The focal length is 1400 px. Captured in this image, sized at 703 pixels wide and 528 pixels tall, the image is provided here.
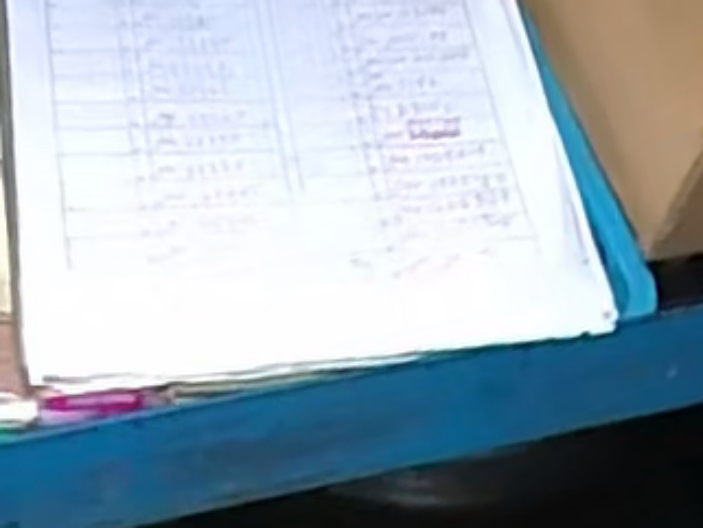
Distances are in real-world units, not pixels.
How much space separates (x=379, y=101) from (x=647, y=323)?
136 millimetres

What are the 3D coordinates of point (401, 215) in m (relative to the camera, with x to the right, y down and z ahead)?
(0.019, -0.019, 0.543)

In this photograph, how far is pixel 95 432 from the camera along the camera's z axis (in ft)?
1.530

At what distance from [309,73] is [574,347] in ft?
0.499

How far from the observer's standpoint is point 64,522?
47.5 centimetres

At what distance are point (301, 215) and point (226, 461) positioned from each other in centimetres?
9.9

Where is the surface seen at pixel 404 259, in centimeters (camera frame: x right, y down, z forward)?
(2.0, -0.2, 52.8)

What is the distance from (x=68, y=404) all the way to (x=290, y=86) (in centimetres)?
16.7

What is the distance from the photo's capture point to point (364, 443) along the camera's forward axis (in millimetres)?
512

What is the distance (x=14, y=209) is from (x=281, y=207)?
10.0 centimetres

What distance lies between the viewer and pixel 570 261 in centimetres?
53.7

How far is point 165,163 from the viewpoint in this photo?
0.530 meters

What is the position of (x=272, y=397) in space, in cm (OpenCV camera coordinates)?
(-2.8, 4.7, 48.6)

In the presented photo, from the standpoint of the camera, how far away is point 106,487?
47.6cm

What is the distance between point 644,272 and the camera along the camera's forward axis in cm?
57.8

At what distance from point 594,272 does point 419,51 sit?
12.1 cm

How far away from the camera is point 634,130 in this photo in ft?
2.035

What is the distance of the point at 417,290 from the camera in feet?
1.726
